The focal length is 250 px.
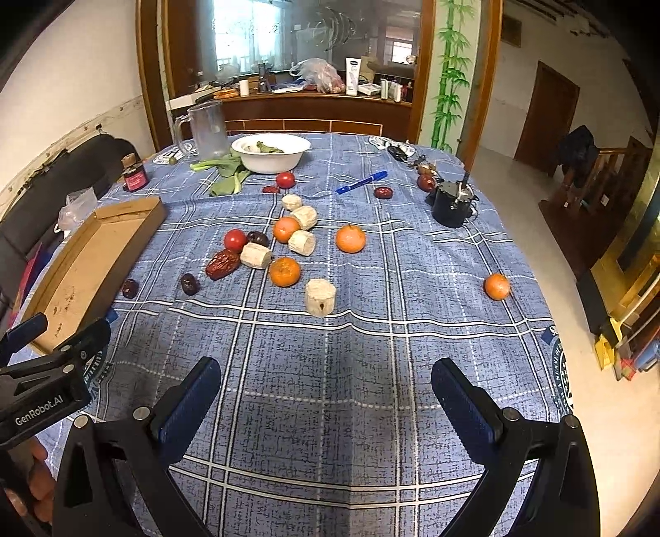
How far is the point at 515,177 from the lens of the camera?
2497 millimetres

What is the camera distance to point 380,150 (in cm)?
53.6

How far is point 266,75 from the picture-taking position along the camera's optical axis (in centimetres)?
84.5

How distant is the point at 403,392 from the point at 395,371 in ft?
0.067

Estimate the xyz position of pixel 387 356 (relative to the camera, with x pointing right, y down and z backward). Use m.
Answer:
(0.057, 0.066, -0.221)

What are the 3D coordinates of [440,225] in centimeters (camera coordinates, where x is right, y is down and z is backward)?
(17.0, -8.8, -34.1)

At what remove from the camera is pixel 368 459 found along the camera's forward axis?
6.26 inches

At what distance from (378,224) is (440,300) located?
141mm

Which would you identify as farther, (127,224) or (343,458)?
(127,224)

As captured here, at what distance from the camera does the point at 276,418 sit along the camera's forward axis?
0.181 m

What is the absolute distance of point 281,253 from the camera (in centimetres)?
30.6

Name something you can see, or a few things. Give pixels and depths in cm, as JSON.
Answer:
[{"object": "white bowl", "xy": [270, 159], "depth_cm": 40.0}, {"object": "blue pen", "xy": [362, 182], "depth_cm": 42.1}, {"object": "shallow cardboard tray", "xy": [135, 231], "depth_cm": 28.1}]

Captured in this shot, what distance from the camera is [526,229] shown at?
5.608 ft

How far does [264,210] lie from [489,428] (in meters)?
0.375

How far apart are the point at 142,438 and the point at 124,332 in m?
0.244

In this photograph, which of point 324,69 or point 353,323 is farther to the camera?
point 324,69

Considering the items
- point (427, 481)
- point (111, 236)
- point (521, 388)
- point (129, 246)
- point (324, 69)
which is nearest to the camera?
point (427, 481)

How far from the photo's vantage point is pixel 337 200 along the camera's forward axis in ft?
1.221
